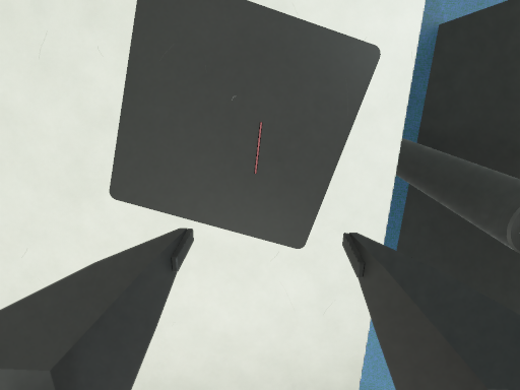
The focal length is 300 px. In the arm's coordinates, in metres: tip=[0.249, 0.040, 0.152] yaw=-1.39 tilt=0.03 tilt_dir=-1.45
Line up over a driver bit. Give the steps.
Driver bit: pixel (258, 147)
Where the gripper would land: (262, 142)
Gap right in the picture ≈ -0.005 m
Gap up in the picture ≈ -0.006 m
Picture right, in the arm's axes = (cos(yaw), sin(yaw)) = (cos(-1.39), sin(-1.39)) = (0.180, -0.984)
Picture up, in the arm's axes = (-sin(yaw), cos(yaw)) = (0.984, 0.180)
Move = gap right × picture right + gap up × picture up = -0.005 × (0.180, -0.984) + (-0.006) × (0.984, 0.180) = (-0.007, 0.004) m
New position = tip + move = (0.249, 0.040) + (-0.007, 0.004) = (0.242, 0.044) m
Distance to move = √((-0.007)² + 0.004²) = 0.008 m
Already lined up (within 0.02 m)? 0.008 < 0.02, so yes
